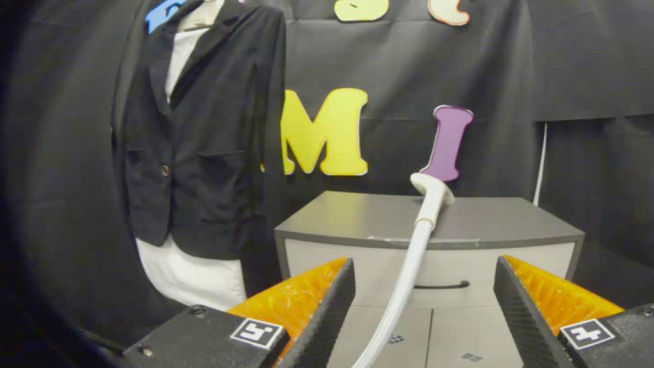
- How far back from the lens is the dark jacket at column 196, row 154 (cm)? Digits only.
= 53.4
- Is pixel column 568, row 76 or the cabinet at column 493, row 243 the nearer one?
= cabinet at column 493, row 243
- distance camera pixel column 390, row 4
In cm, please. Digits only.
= 83.1
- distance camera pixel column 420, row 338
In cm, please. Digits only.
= 44.1
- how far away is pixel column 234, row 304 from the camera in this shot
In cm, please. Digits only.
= 53.6
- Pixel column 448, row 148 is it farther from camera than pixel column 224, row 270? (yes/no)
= yes
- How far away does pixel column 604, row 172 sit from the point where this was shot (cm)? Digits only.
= 47.8
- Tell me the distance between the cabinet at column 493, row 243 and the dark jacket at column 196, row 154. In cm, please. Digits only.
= 56.5
